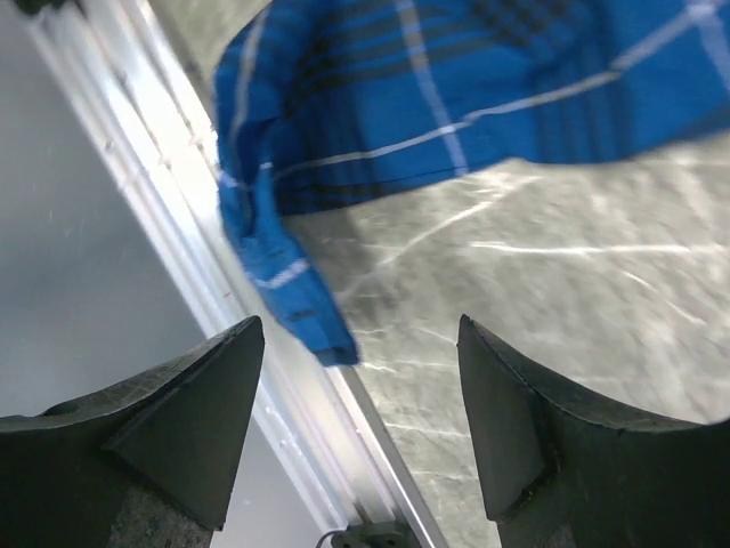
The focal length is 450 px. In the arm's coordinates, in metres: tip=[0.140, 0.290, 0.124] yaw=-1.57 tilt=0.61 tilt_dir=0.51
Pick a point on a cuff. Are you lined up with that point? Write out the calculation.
Cuff: at (285, 285)
Going straight down, the gripper lands at: (432, 238)
Gap right in the picture ≈ -0.035 m
Gap up in the picture ≈ 0.005 m (as if seen from straight overhead; perspective puts the point's pixel below the landing spot)
Picture right, in the arm's axes = (cos(yaw), sin(yaw)) = (cos(-1.57), sin(-1.57)) = (0.001, -1.000)
Picture up, in the arm's axes = (-sin(yaw), cos(yaw)) = (1.000, 0.001)
Move = gap right × picture right + gap up × picture up = -0.035 × (0.001, -1.000) + 0.005 × (1.000, 0.001) = (0.005, 0.035) m
Goal = tip + move = (0.140, 0.290) + (0.005, 0.035) = (0.145, 0.325) m
Length of the move = √(0.005² + 0.035²) = 0.035 m
Lined up (within 0.02 m)? 0.035 ≥ 0.02, so no
